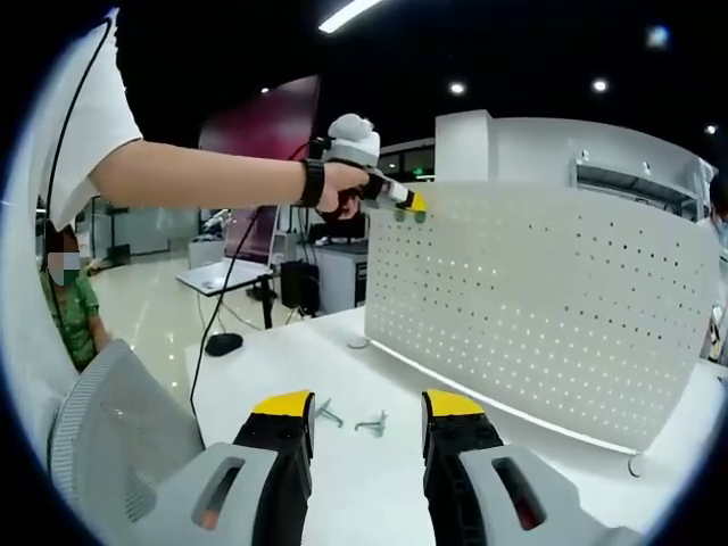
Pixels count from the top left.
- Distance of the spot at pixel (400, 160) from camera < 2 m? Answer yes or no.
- No
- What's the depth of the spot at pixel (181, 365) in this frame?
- 1.449 m
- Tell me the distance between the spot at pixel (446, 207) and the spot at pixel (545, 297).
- 0.223 m
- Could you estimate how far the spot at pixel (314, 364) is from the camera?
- 0.473 m
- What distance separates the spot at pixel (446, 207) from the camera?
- 0.389 m
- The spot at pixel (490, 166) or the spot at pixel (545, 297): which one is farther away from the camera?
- The spot at pixel (490, 166)
